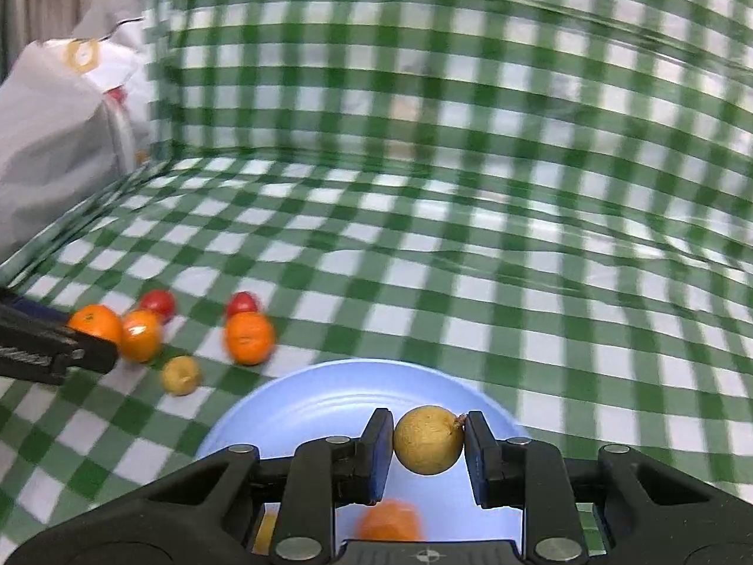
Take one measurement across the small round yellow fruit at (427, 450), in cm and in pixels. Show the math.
Real size ≈ 2.3 cm
Edges: (426, 475), (430, 405)
Apparent size = √((430 − 426)² + (475 − 405)²) = 70 px
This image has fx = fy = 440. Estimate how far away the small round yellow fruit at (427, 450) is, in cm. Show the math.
Distance = focal length × real size ÷ apparent size = 440 × 2.3 ÷ 70 = 14.5 cm
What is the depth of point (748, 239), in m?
0.48
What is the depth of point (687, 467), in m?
0.27
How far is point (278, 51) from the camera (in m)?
0.46
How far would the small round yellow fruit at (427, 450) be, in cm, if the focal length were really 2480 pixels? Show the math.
Distance = focal length × real size ÷ apparent size = 2480 × 2.3 ÷ 70 = 81.5 cm
